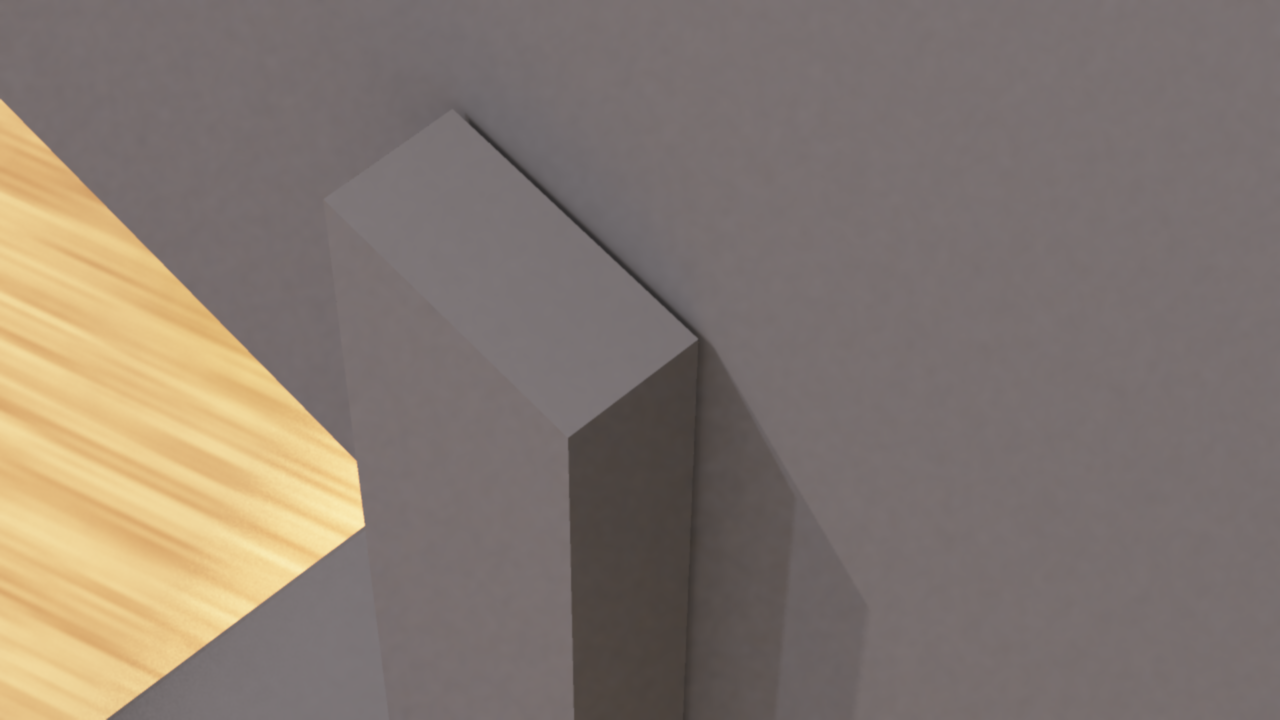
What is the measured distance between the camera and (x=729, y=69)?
432mm

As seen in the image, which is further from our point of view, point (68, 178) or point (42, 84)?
point (68, 178)

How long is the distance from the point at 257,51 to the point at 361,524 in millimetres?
243

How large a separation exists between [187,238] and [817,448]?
0.706 feet

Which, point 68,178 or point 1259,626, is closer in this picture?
point 1259,626

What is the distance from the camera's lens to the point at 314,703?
2.477 feet

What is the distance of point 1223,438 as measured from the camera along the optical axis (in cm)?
38.8

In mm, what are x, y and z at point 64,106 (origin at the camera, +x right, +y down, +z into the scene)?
(-115, -50, 672)

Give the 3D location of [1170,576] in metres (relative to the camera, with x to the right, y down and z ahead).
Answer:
(0.066, 0.027, 0.419)

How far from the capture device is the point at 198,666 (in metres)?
0.760

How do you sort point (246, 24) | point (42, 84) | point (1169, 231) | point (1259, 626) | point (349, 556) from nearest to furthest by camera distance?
point (1169, 231), point (1259, 626), point (246, 24), point (42, 84), point (349, 556)

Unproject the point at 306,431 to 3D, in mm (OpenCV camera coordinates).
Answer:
(-79, 17, 804)

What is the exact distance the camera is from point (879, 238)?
427 millimetres

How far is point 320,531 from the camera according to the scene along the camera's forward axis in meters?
0.790

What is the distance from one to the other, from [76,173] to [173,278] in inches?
5.31

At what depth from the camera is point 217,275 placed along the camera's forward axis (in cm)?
65.9

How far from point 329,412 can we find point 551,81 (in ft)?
0.621

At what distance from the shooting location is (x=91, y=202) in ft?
2.753

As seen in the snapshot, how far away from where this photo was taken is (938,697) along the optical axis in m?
0.500

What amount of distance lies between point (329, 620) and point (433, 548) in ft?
0.694

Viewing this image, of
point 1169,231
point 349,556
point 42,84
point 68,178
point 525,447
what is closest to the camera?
point 1169,231

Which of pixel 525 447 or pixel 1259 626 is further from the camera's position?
pixel 525 447
